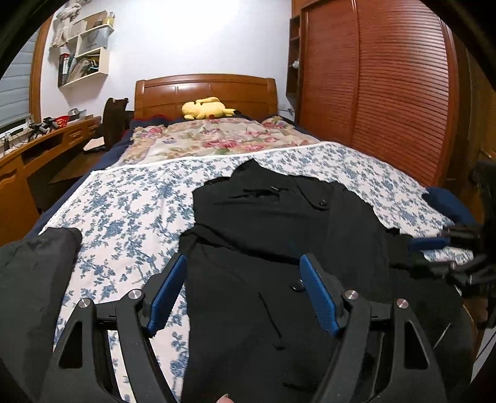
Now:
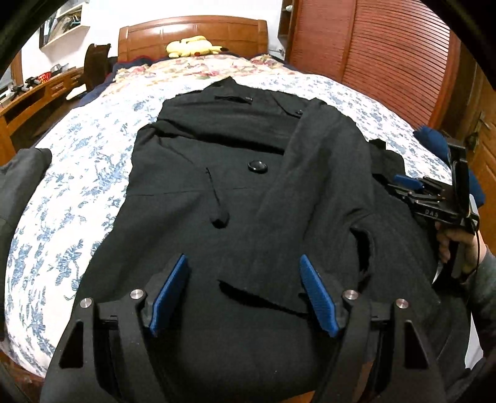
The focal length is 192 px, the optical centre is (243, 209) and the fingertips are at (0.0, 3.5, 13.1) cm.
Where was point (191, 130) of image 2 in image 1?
[233, 242]
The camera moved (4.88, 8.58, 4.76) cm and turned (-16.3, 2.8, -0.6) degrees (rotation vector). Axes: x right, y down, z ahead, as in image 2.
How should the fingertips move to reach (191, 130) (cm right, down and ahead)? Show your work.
In image 1: (233, 242)
Lens distortion: too large to triangulate
Depth ≈ 27.1 cm
Right of the camera ≈ -8.0 cm
Down from the camera ≈ -12.3 cm
From the fingertips = (right, down, depth) − fingertips = (-8.0, -12.3, 27.1) − (0.0, 3.5, 13.1) = (-8.0, -15.8, 14.0) cm
Would the fingertips close on that exact spot? no
